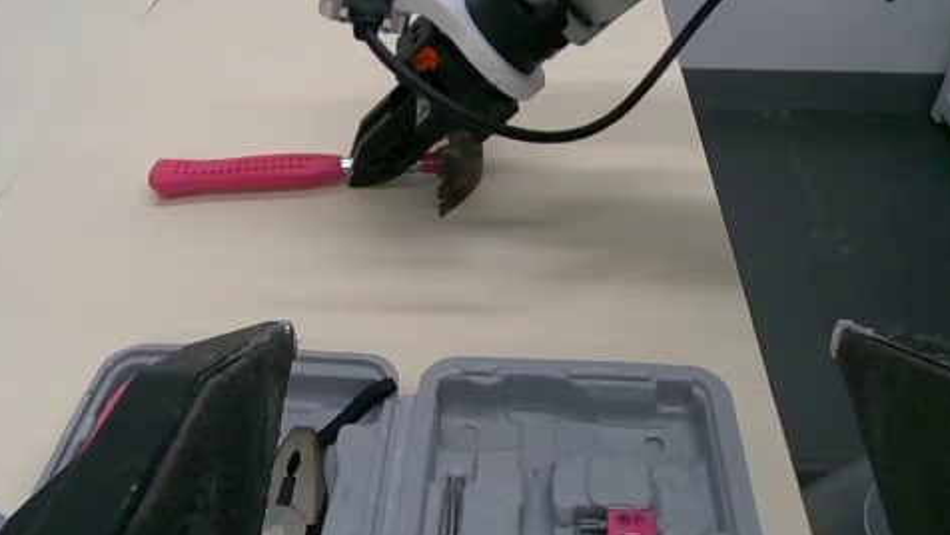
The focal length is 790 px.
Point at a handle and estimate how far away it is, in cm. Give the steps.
Pixel: (282, 170)
Edges: (148, 179), (341, 169)
Apparent size = √((341 − 148)² + (179 − 169)²) = 193 px
Physical size ≈ 10.1 cm
Depth = focal length × physical size ÷ apparent size = 790 × 10.1 ÷ 193 = 41.3 cm
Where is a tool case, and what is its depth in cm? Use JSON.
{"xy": [551, 444], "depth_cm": 29.4}
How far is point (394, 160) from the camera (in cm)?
40.2
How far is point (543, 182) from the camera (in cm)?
42.0
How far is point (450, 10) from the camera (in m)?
0.338
